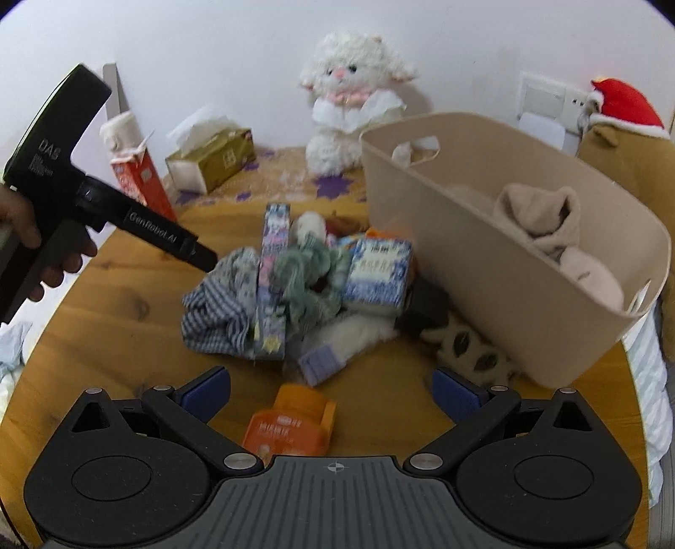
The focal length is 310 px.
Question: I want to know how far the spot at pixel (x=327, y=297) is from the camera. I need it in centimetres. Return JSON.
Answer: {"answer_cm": 25.1}

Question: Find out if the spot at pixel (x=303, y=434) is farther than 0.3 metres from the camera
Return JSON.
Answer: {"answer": false}

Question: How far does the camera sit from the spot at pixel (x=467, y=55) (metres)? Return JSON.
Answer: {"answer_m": 0.366}

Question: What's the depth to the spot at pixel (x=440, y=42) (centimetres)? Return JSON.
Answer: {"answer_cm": 36.0}

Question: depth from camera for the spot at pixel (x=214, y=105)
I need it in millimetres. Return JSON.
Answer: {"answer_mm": 442}

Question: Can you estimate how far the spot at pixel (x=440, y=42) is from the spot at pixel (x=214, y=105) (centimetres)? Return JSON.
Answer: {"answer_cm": 38.9}

